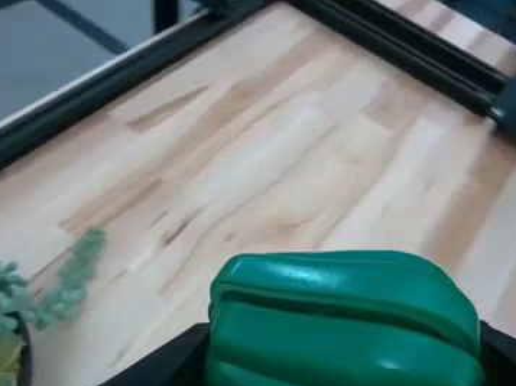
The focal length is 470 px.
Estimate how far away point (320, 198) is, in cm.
43.8
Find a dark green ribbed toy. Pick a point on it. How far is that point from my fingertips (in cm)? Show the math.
Where the fingertips would meet: at (336, 345), depth: about 11.0 cm
Dark green ribbed toy: at (344, 376), depth: about 7.9 cm
Forward = object depth - fingertip depth = 7.9 - 11.0 = -3.1 cm
Right of the fingertips: about -0.1 cm
Down from the fingertips: about 0.0 cm
Distance = sqrt(forward^2 + right^2 + down^2) = sqrt((-3.1)^2 + (-0.1)^2 + 0.0^2) = 3.1 cm
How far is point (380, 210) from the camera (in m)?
0.45
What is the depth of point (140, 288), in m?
0.36
